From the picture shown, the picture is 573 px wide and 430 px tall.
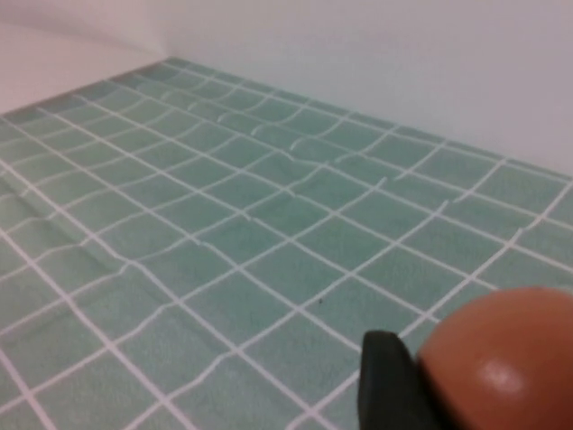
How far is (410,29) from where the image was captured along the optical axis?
398 millimetres

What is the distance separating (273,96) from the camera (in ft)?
1.71

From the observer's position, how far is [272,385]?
0.763ft

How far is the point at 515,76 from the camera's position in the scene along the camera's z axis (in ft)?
1.17

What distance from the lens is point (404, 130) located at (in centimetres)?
43.5

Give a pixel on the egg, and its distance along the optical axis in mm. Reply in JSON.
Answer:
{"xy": [505, 364], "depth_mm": 92}

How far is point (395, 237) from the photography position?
1.046 ft

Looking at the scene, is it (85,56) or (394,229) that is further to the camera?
(85,56)

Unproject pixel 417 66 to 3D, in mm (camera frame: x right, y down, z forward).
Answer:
(97, -110, 410)

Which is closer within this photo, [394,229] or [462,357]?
[462,357]

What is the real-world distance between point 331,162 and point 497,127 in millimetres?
117

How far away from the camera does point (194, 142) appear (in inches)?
17.55

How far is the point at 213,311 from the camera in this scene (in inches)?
10.81

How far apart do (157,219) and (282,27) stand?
0.24 metres

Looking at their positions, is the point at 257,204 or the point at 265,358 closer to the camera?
the point at 265,358

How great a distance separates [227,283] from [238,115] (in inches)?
9.09

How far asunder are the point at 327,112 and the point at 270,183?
0.12 meters

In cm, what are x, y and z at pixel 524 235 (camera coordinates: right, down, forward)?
(13.4, 1.2, 31.1)
